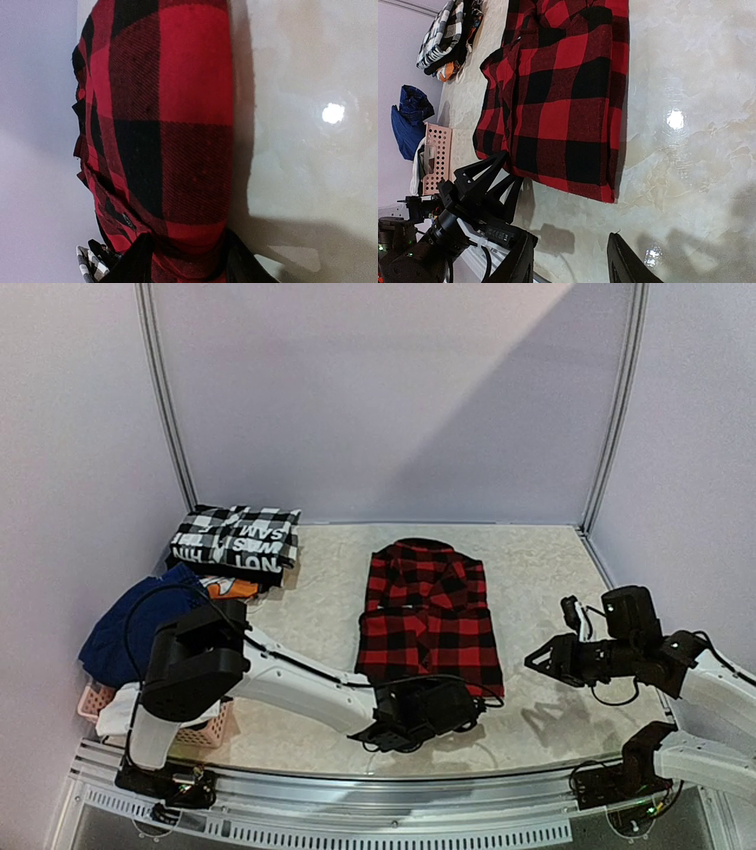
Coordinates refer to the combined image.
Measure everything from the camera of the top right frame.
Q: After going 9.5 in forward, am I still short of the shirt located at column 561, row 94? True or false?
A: false
